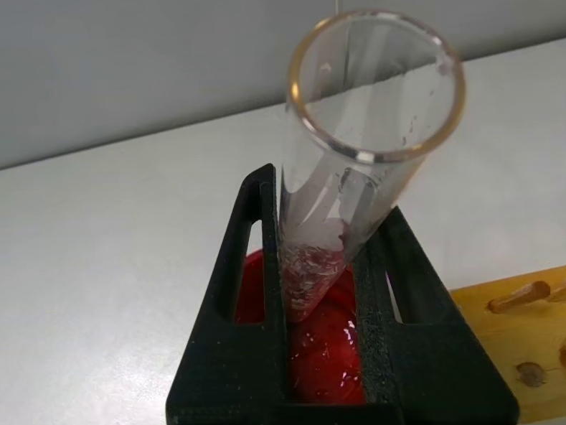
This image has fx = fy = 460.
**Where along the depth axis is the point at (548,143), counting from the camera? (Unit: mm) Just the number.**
311

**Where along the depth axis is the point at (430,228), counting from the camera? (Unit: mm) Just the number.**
299

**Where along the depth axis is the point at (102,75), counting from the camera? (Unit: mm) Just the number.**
287

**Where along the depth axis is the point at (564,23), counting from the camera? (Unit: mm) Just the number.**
336

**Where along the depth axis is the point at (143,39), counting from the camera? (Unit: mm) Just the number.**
267

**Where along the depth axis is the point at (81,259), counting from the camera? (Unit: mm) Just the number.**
323

